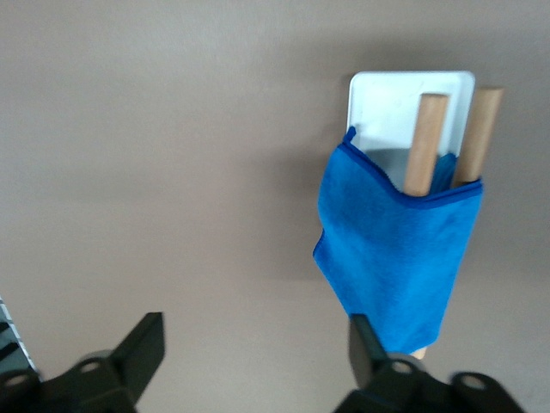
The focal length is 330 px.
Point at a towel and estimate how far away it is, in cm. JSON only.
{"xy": [390, 249], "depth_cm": 23.4}
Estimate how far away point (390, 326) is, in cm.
25.8
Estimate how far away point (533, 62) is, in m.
0.285
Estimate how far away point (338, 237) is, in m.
0.310
